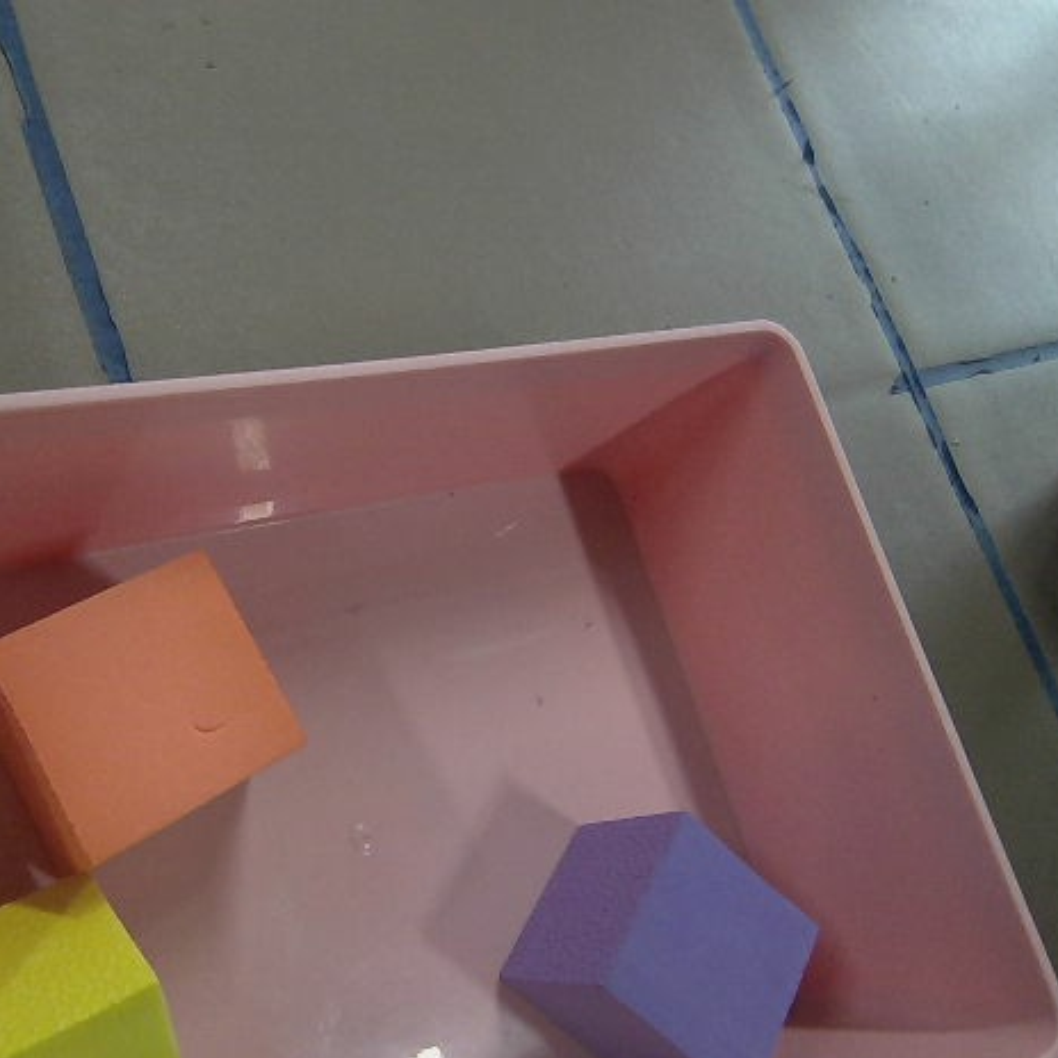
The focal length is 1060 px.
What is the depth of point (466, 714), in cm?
37.3
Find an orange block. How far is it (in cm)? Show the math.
Location: (133, 705)
Edges: (12, 770), (257, 648)
Span in the image = sqrt((257 - 12)**2 + (770 - 648)**2) = 274 px
Physical span ~ 7.1 cm
Distance = focal length * physical span / span in the image = 1060 * 7.1 / 274 = 27.5 cm
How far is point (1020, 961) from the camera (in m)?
0.323
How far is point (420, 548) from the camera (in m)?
0.387
